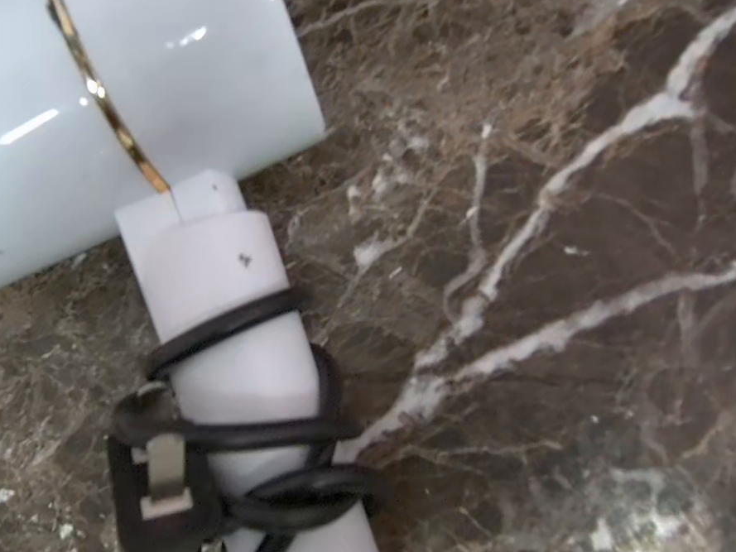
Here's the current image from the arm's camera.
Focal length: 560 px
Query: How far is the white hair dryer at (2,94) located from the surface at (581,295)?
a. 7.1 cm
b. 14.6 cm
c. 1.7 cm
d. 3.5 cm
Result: b
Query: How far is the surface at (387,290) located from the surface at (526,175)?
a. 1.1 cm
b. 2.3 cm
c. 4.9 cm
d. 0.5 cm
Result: c
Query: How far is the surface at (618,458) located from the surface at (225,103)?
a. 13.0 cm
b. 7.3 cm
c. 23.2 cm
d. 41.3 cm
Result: a
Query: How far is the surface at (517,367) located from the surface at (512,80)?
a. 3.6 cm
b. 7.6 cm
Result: b
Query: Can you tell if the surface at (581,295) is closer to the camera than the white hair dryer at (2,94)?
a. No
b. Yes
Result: a
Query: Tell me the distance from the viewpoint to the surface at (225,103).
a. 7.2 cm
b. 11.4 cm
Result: b
